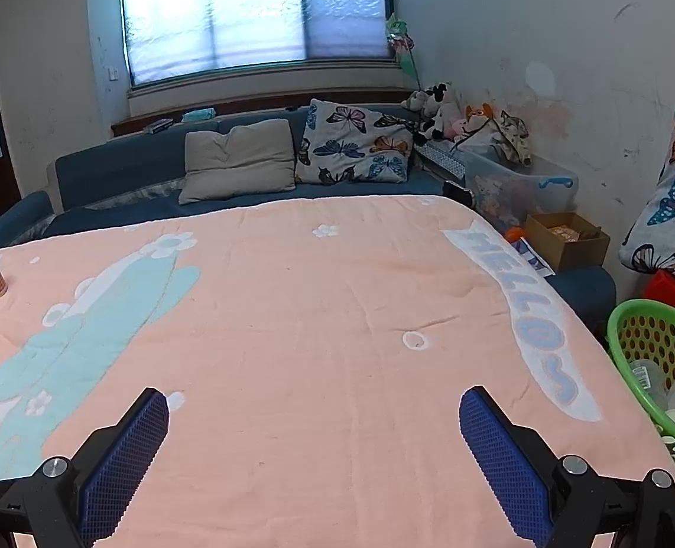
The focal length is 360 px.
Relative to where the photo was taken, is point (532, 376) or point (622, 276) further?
point (622, 276)

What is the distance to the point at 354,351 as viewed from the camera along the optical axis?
343 millimetres

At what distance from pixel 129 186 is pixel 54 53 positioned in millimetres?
1086

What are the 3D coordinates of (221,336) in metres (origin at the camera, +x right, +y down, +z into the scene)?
(-0.121, 0.065, 0.365)

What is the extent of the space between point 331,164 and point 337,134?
7.02 inches

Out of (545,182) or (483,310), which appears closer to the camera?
(483,310)

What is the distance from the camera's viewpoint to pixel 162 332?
37.3 cm

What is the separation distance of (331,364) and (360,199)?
0.426 meters

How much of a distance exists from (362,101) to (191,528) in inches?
96.42

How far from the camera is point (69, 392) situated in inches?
11.31

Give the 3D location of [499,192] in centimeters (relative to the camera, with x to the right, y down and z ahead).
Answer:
(59.8, -30.0, 122.3)

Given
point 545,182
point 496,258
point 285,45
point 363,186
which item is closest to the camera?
point 496,258

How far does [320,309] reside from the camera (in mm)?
402

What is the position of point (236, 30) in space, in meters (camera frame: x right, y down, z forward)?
(-0.715, -1.835, 2.200)

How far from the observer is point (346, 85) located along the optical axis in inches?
96.69

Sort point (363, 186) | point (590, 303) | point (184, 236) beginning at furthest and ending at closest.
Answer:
point (363, 186), point (590, 303), point (184, 236)

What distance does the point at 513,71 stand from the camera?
1325mm

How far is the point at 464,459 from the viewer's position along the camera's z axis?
235 millimetres

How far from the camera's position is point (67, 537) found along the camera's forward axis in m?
0.038

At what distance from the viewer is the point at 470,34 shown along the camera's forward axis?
60.31 inches

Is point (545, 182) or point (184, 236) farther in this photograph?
point (545, 182)

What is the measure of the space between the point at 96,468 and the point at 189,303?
37.9 cm

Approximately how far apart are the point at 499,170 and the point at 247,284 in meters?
1.073
